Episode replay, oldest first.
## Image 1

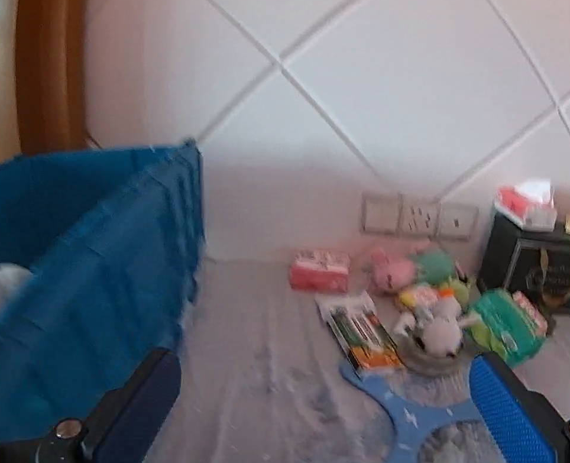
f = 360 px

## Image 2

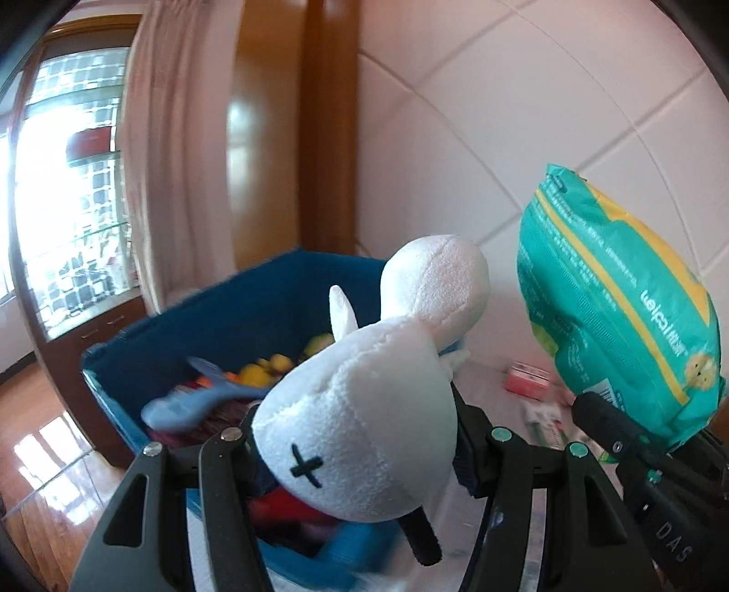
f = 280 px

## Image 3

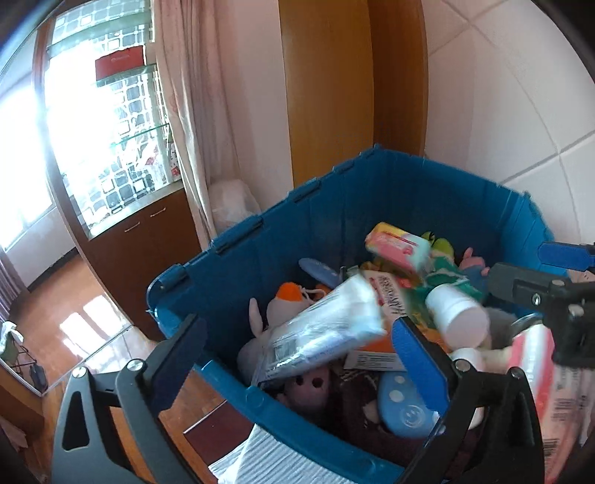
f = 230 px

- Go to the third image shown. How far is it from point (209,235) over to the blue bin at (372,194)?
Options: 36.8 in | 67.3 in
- 36.8 in
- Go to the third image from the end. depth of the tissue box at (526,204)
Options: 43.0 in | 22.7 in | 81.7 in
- 22.7 in
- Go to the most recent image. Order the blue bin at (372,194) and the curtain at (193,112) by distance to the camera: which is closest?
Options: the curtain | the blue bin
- the blue bin
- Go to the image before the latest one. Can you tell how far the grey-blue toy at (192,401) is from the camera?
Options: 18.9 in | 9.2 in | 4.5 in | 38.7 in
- 9.2 in
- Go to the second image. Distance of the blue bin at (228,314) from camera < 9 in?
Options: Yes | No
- No
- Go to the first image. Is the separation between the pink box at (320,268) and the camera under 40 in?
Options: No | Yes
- Yes
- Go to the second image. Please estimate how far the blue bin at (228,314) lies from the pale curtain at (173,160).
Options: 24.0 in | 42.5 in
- 42.5 in
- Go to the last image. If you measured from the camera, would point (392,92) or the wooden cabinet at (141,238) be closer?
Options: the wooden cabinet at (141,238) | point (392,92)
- point (392,92)
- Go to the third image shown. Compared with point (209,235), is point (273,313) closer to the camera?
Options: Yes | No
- Yes
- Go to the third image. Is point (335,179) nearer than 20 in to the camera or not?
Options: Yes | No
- Yes
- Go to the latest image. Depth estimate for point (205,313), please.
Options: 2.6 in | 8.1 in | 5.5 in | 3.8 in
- 8.1 in
